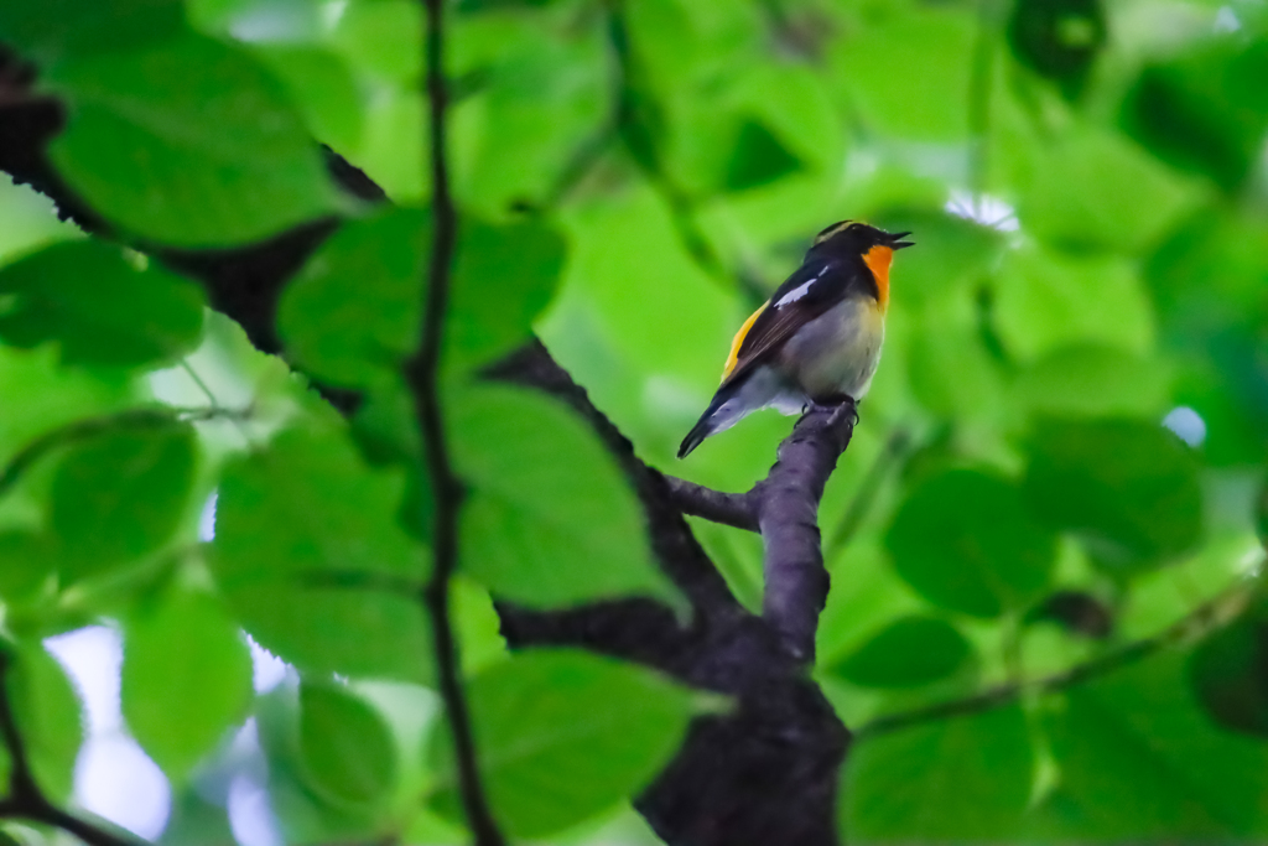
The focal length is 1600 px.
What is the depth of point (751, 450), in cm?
95.2
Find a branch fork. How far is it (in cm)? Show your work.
Position in the image: (785, 520)
Endpoints: (793, 654), (810, 406)
Apparent size = sqrt((810 - 793)**2 + (654 - 406)**2) = 249 px
Physical size ~ 11.4 cm
Distance = focal length * physical size / apparent size = 1600 * 11.4 / 249 = 73.3 cm
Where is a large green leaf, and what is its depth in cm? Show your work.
Position in the image: (188, 144)
Endpoints: (48, 81), (332, 195)
Apparent size = sqrt((332 - 48)**2 + (195 - 81)**2) = 306 px
Physical size ~ 9.2 cm
Distance = focal length * physical size / apparent size = 1600 * 9.2 / 306 = 48.1 cm
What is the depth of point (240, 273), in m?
0.66
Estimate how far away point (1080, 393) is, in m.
0.62
